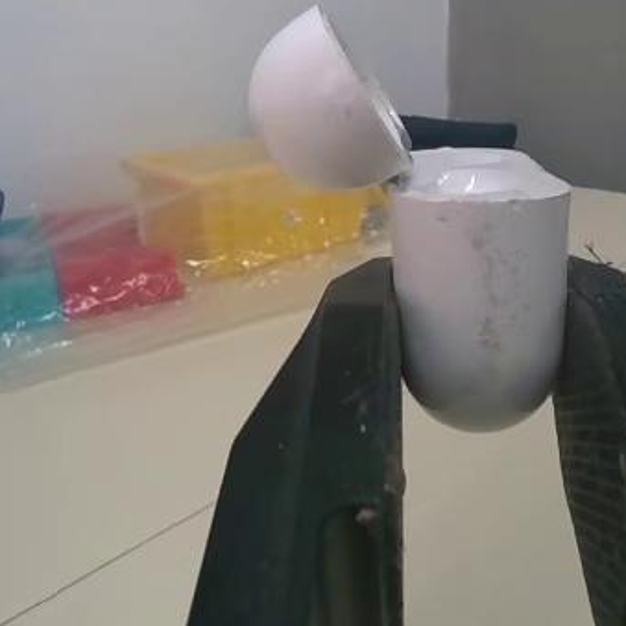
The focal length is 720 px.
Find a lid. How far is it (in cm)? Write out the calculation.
Position in the image: (327, 124)
Opposite edges: (268, 44), (372, 183)
Size in pixels = √((372 - 268)² + (183 - 44)²) = 174 px
True size ≈ 1.9 cm
Depth = focal length × true size / size in pixels = 720 × 1.9 / 174 = 7.9 cm
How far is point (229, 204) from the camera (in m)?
0.514
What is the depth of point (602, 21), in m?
0.819
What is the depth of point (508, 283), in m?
0.077
